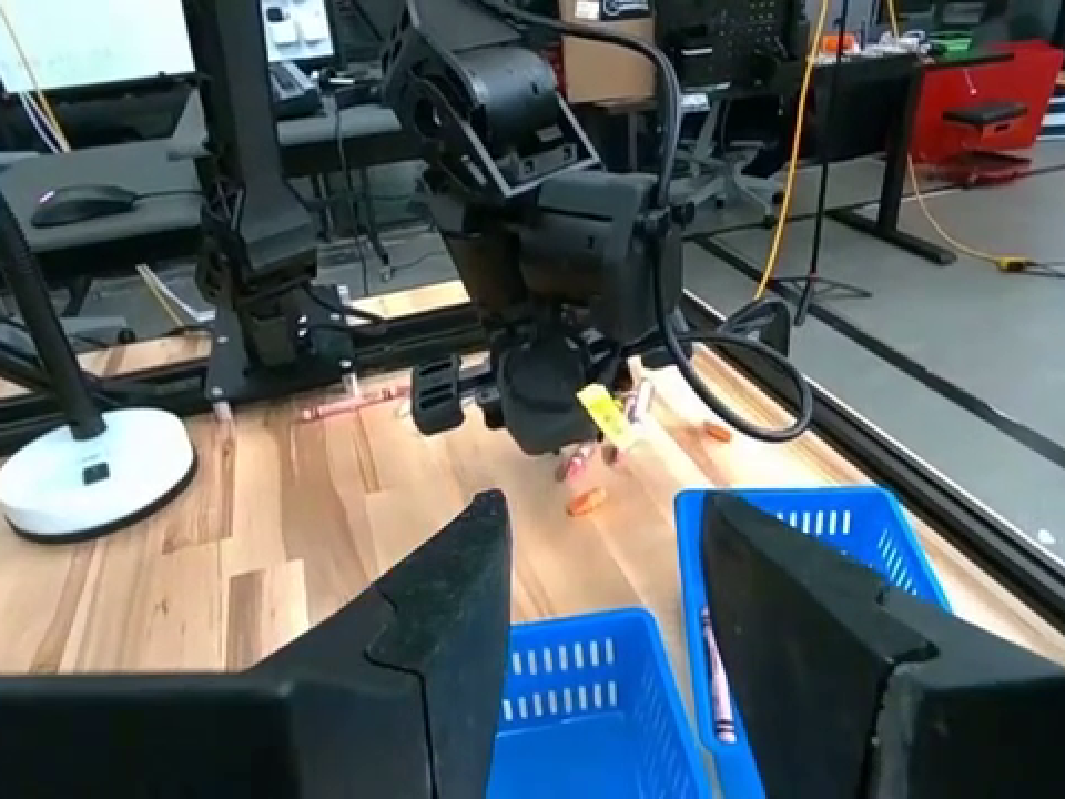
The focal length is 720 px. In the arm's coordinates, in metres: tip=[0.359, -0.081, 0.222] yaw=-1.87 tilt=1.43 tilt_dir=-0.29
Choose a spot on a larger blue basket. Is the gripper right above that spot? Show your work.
Larger blue basket: at (853, 518)
Where the gripper would land: below the picture
Offset right in the picture: about 0.137 m
Offset up in the picture: about 0.218 m
Picture right, in the arm's axes = (cos(yaw), sin(yaw)) = (cos(-1.87), sin(-1.87)) = (-0.295, -0.956)
Picture up, in the arm's axes = (-sin(yaw), cos(yaw)) = (0.956, -0.295)
Move = offset right * picture right + offset up * picture up = 0.137 * (-0.295, -0.956) + 0.218 * (0.956, -0.295) = (0.168, -0.195) m
Target = tip + move = (0.359, -0.081) + (0.168, -0.195) = (0.527, -0.276) m
Length of the move = sqrt(0.168^2 + (-0.195)^2) = 0.257 m
Lined up (within 0.02 m)? 0.257 >= 0.02, so no
